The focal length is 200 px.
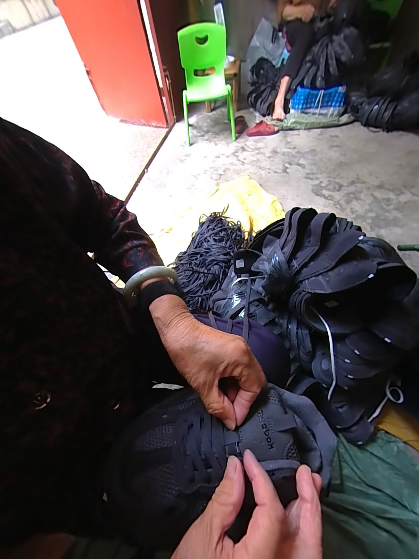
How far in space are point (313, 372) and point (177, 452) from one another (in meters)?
0.51

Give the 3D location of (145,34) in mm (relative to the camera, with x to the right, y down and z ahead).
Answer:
(-481, -1828, 1529)

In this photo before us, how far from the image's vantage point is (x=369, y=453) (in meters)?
0.57

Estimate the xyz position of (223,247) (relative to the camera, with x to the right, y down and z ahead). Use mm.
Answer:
(61, -143, 910)

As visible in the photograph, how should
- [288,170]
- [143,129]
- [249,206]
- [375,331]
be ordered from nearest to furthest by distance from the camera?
[375,331], [249,206], [288,170], [143,129]

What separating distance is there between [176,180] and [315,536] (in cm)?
143.2

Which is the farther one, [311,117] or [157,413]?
[311,117]

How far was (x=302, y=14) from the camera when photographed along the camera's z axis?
142.8 centimetres

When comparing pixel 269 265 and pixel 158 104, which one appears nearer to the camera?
pixel 269 265

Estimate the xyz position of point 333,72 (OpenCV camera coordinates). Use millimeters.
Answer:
(828, -1385, 1369)

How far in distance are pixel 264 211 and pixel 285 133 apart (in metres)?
0.89

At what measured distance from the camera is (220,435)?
0.22 metres

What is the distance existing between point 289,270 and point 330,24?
1.76 m

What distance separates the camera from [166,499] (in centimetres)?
19.7

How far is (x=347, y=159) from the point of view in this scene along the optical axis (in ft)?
4.32

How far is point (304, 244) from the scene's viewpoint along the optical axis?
1.759ft

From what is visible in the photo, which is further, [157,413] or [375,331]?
[375,331]

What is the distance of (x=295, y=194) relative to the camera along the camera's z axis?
44.79 inches

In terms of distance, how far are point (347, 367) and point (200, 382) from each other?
492mm

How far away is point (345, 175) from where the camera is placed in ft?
3.95

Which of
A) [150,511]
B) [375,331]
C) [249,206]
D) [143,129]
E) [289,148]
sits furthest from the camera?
[143,129]

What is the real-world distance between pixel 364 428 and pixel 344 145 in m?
1.60

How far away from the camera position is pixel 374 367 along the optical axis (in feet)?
1.70
